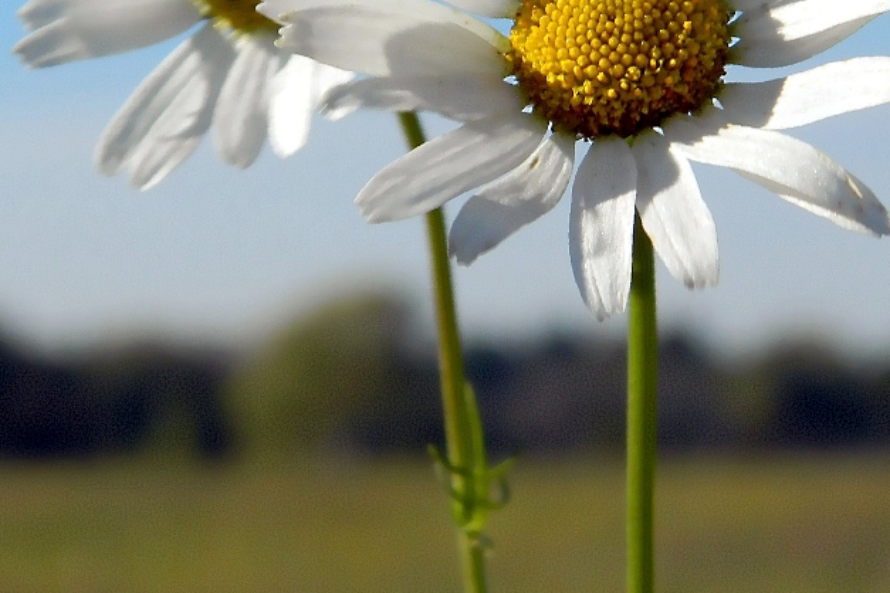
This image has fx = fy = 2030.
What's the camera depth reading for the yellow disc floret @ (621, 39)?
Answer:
About 106 mm.
